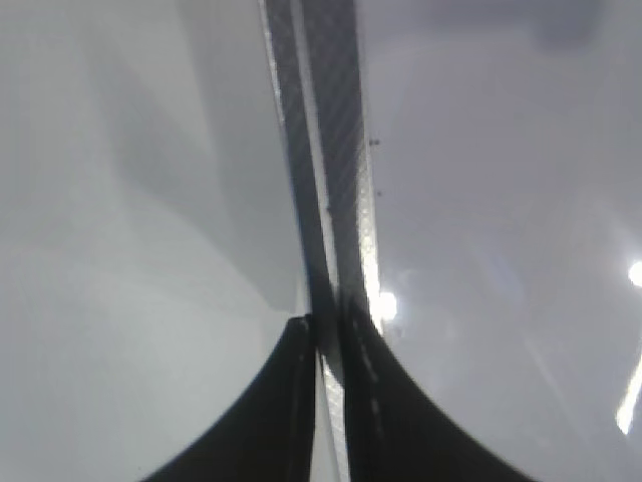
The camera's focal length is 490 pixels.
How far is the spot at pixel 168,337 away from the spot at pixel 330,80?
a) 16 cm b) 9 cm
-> b
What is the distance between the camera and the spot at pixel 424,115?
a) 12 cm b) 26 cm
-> a
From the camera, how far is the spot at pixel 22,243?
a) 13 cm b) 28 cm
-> a
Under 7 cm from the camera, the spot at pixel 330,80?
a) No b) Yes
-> a
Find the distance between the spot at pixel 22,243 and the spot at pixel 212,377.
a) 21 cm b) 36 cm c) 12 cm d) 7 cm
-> d
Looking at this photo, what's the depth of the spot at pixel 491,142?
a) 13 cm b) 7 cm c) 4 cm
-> a
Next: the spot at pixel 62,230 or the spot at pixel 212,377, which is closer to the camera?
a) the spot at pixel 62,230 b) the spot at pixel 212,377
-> a
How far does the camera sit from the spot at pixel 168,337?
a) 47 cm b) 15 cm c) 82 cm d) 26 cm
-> b
